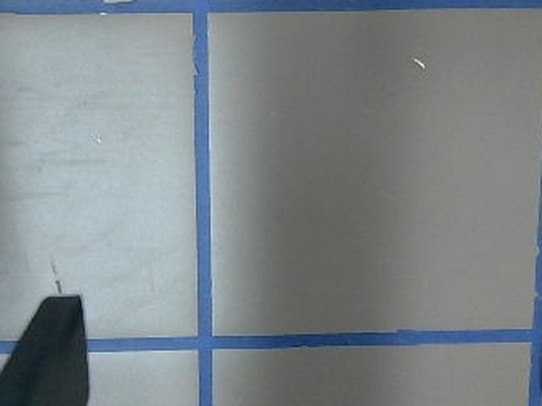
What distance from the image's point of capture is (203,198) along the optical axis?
1.720 feet

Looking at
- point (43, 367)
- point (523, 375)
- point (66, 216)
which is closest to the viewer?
point (43, 367)

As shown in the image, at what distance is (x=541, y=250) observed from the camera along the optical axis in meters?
0.546

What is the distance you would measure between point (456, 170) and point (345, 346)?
14.8 cm

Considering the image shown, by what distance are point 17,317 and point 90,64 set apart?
0.185m

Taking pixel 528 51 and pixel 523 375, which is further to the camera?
pixel 523 375

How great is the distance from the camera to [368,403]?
56.8cm

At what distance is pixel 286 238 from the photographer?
0.535m

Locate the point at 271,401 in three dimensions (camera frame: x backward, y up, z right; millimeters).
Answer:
(-565, -142, 0)

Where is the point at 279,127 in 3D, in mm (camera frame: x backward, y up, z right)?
(-514, 51, 6)

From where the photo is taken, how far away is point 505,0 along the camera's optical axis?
50.0cm

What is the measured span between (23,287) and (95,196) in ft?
0.272

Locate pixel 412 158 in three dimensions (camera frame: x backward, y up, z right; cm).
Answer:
(-52.4, 3.0, 9.6)

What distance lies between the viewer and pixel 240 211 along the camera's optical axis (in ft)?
1.732

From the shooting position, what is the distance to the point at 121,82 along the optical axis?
1.646 ft

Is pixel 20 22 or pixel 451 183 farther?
pixel 451 183

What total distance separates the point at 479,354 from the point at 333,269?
0.406ft

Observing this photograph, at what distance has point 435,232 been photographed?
0.538 meters

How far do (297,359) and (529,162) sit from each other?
0.213 metres

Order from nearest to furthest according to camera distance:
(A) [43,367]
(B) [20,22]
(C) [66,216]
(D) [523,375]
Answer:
(A) [43,367] < (B) [20,22] < (C) [66,216] < (D) [523,375]

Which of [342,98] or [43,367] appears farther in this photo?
[342,98]

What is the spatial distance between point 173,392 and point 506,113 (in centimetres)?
30.4

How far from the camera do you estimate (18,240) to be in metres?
0.526
